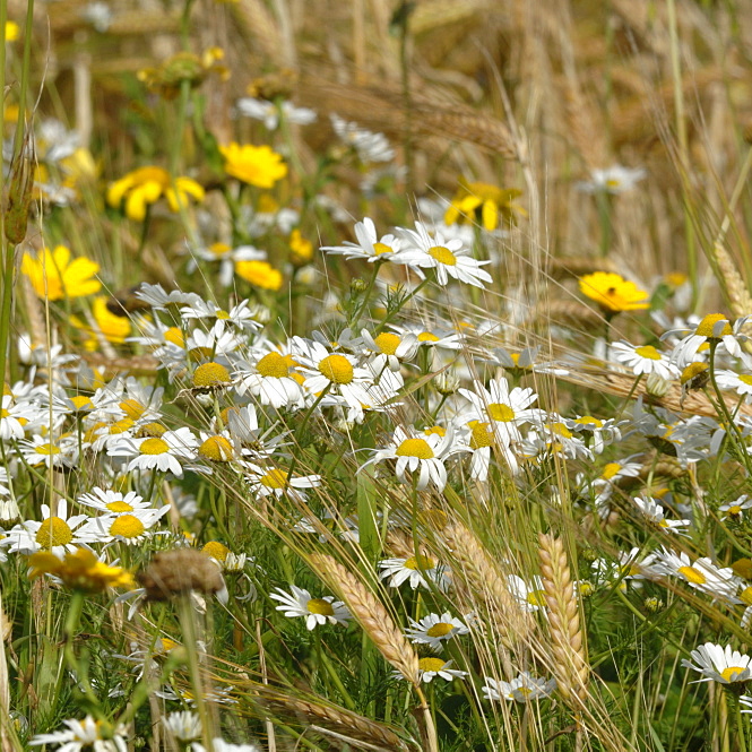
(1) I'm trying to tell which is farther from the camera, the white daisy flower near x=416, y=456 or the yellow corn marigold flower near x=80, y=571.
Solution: The white daisy flower
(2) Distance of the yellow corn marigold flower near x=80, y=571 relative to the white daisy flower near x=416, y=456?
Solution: ~21.5 cm
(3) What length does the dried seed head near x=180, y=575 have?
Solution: ~2.9 cm
